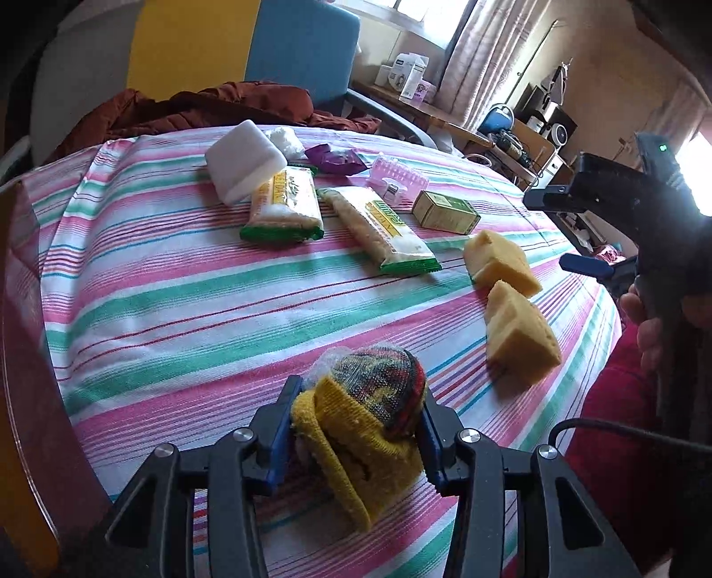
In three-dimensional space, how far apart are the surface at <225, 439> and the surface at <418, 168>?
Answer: 16.6 inches
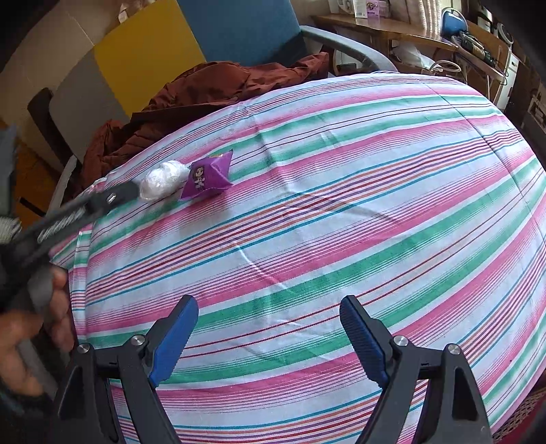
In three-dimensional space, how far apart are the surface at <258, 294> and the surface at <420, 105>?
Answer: 13.2 inches
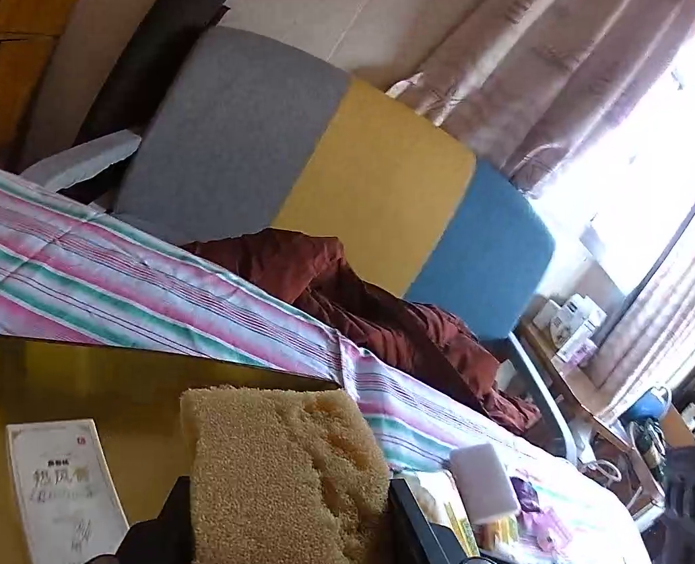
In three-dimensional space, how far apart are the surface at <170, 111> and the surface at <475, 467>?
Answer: 36.7 inches
